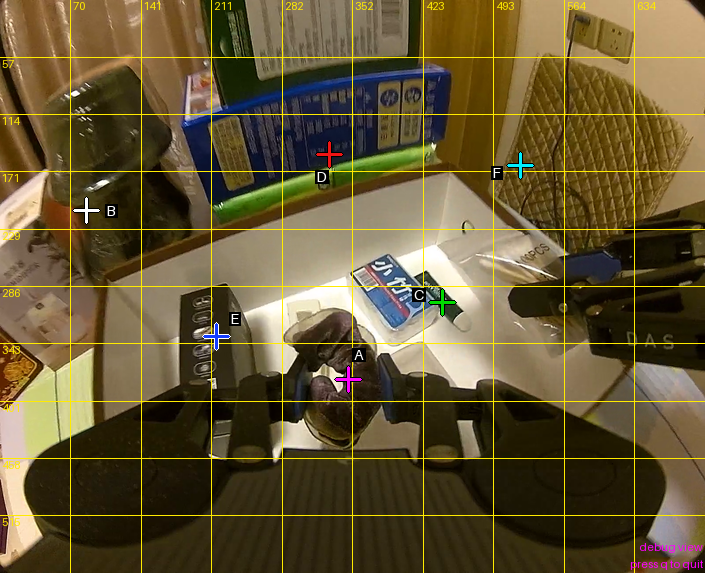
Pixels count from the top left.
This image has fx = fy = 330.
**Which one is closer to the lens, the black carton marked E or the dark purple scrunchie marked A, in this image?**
dark purple scrunchie

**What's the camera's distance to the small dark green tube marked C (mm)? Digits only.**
324

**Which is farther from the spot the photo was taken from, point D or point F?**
point F

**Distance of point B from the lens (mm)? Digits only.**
222

